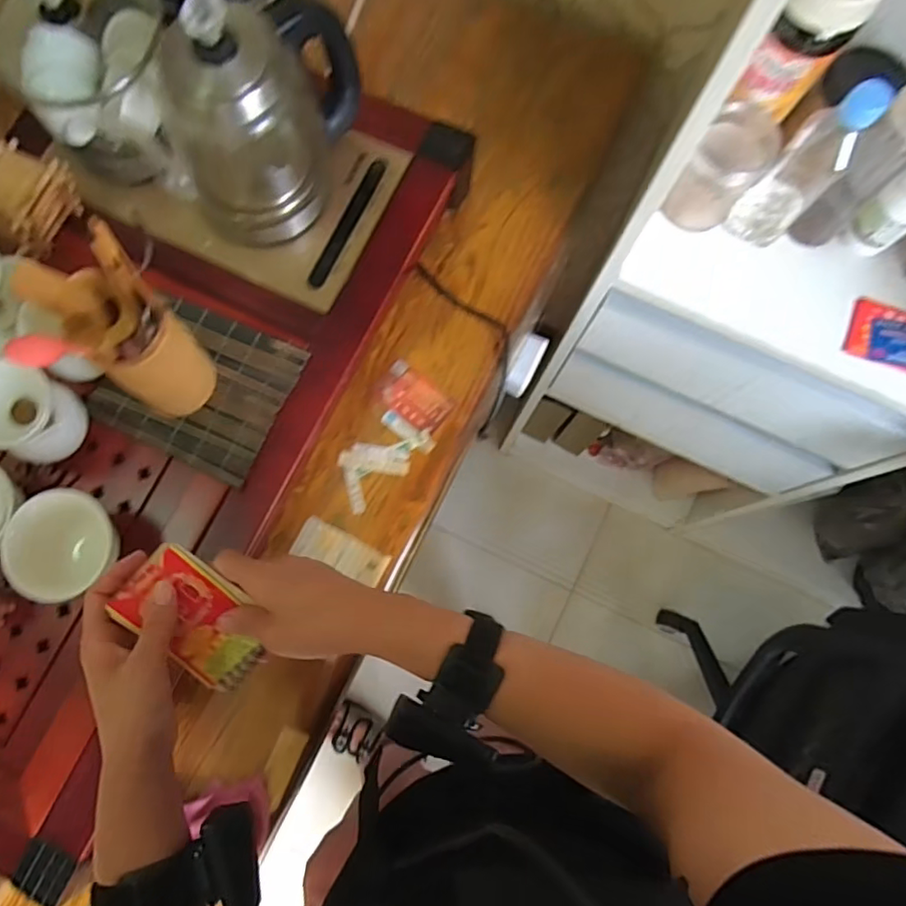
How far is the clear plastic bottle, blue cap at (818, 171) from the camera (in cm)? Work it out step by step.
Edges: (884, 81), (741, 241)
Physical size ≈ 21.9 cm
Apparent size = √((884 − 741)² + (241 − 81)²) = 215 px
Focal length ≈ 580 px
Depth = focal length × physical size ÷ apparent size = 580 × 21.9 ÷ 215 = 59.1 cm
